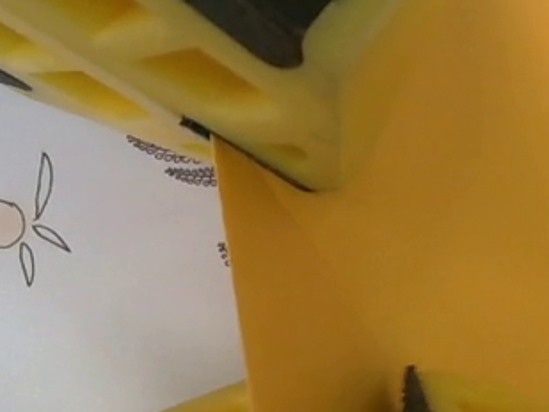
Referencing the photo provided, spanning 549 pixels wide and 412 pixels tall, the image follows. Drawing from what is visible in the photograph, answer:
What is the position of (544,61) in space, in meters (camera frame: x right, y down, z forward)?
(0.053, -0.028, 0.130)

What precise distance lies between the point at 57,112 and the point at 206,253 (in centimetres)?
3.7

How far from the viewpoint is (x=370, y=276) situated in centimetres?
11.0

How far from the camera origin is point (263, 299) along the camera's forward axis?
0.298 feet

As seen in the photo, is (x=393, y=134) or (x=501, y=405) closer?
(x=501, y=405)

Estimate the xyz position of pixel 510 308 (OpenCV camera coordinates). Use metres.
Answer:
(0.040, 0.017, 0.115)

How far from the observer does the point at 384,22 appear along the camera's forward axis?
0.171 feet

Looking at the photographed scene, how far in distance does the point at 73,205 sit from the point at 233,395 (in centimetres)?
4.9

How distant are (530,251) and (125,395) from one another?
71 mm

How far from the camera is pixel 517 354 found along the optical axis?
11.3 centimetres

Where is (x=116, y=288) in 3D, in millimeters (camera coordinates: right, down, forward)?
(-25, 13, 115)

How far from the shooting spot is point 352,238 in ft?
0.360

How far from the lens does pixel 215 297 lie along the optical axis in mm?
116

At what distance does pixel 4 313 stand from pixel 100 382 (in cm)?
1.8

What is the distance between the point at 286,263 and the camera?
98 millimetres

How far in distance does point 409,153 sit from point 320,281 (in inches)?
1.20

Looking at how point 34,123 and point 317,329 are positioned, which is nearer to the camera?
point 317,329

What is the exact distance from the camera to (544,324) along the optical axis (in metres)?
0.116

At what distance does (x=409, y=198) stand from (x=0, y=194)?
0.067 meters

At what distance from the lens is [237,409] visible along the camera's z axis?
0.083 metres

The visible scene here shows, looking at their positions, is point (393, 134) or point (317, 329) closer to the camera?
point (317, 329)
